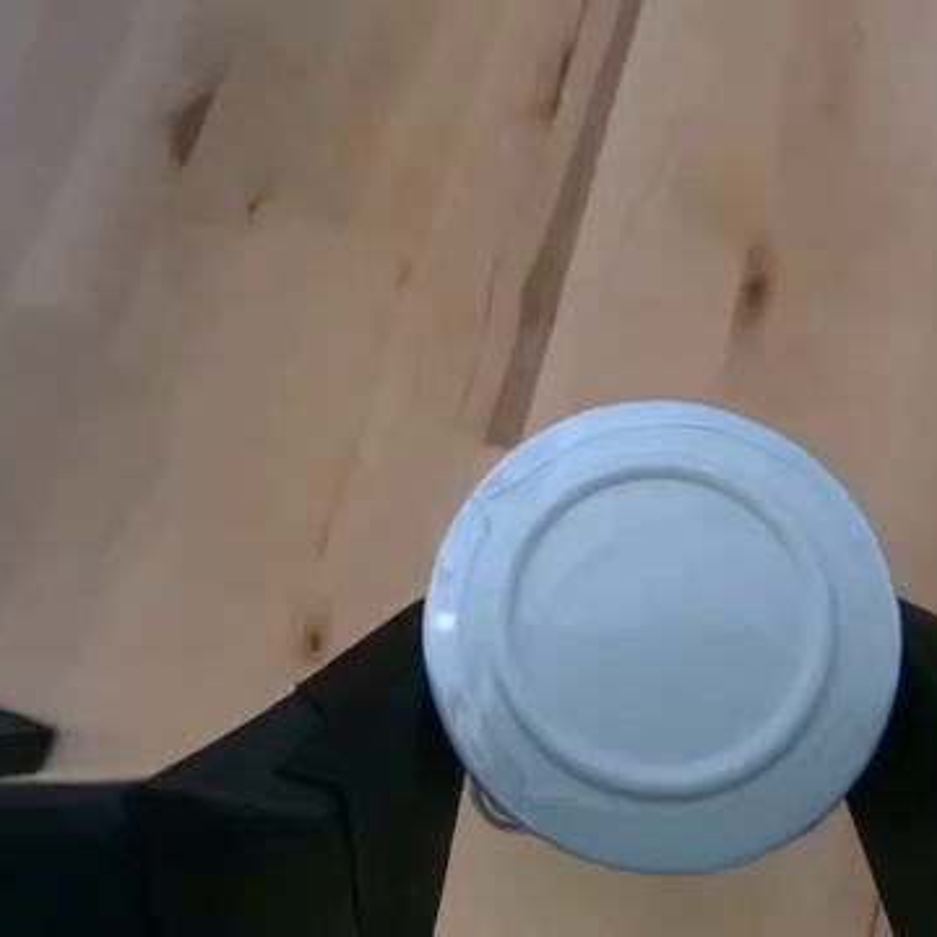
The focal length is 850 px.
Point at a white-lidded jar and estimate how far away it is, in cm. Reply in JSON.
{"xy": [654, 625], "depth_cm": 7.7}
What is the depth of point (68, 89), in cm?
28.6
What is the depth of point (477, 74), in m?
0.26
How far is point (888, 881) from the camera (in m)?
0.08
